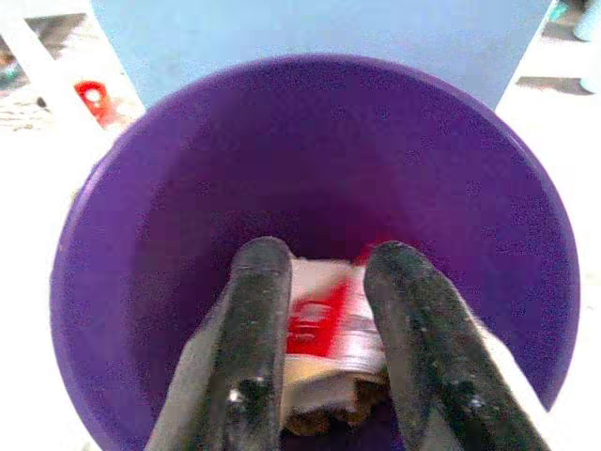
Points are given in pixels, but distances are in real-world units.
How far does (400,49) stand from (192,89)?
188 mm

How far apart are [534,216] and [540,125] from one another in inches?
38.23

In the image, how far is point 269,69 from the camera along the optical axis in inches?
10.38

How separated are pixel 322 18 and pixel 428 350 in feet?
1.027

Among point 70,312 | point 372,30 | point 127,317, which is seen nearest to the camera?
point 70,312

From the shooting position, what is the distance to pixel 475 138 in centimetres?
25.9

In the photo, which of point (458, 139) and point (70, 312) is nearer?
point (70, 312)

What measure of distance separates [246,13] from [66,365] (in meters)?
0.281

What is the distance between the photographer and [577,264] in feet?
0.658

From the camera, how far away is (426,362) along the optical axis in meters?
0.063

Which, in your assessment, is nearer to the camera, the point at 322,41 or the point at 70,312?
the point at 70,312

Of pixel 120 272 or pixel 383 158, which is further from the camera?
pixel 383 158

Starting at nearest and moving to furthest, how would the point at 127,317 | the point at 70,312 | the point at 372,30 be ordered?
the point at 70,312
the point at 127,317
the point at 372,30

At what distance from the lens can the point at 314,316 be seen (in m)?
0.368

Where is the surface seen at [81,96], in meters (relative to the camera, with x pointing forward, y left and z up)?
(0.977, 0.574, 0.338)

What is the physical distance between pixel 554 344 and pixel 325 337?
0.193m

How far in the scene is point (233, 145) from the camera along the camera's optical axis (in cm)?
30.3

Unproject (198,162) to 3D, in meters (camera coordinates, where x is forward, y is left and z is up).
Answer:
(0.292, 0.081, 0.050)

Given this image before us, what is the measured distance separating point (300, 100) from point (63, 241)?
18.5 cm

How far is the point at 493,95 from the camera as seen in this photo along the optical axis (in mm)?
371

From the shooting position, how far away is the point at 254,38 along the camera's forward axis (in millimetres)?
326

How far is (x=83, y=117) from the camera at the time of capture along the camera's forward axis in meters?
0.863

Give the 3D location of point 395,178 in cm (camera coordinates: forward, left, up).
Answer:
(33.4, -8.1, 4.3)
